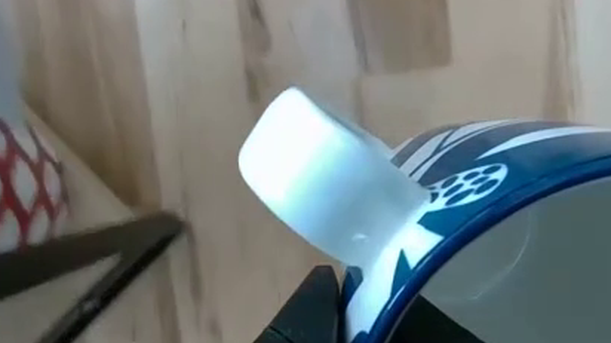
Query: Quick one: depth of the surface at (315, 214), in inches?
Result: 3.2 inches
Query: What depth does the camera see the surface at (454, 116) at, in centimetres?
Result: 20.2 centimetres
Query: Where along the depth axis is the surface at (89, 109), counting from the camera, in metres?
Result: 0.214 metres
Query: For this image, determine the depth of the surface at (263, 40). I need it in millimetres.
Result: 209 millimetres
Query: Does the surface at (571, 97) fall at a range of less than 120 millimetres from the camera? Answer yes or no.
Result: no
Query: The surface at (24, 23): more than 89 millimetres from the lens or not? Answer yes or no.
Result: yes
